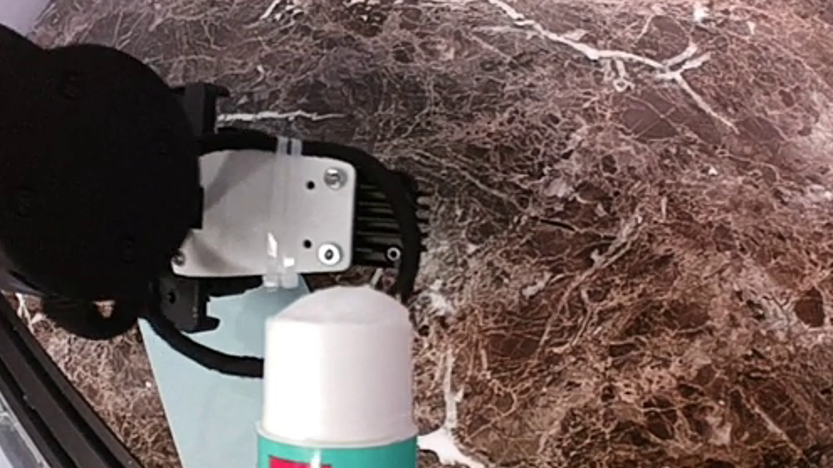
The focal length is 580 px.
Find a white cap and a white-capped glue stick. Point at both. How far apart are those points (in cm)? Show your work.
White cap: at (338, 348), depth ≈ 7.3 cm
White-capped glue stick: at (338, 453), depth ≈ 7.0 cm
Gap across the image ≈ 1.3 cm
Depth gap = 7.3 - 7.0 = 0.3 cm
Straight-line distance = √(gap across the image² + depth gap²) = √(1.3² + 0.3²) = 1.3 cm
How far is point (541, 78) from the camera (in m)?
0.29
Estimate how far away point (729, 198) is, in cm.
22.1
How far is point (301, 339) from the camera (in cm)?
7.5
